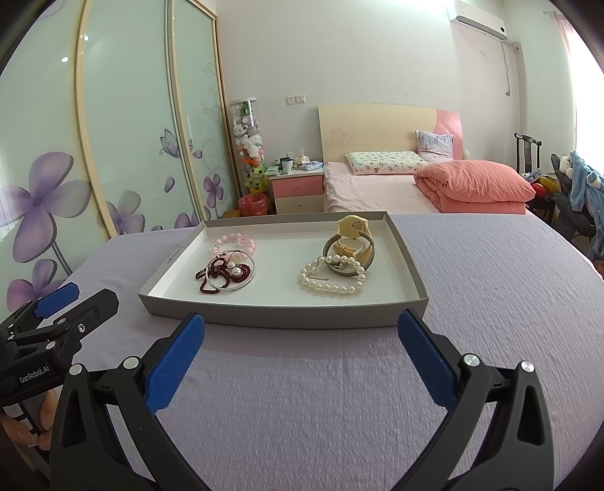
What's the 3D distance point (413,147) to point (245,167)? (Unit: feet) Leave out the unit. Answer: 5.3
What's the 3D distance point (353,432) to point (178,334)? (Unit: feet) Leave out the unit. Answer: 0.5
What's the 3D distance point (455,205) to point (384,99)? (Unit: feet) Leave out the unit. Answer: 4.6
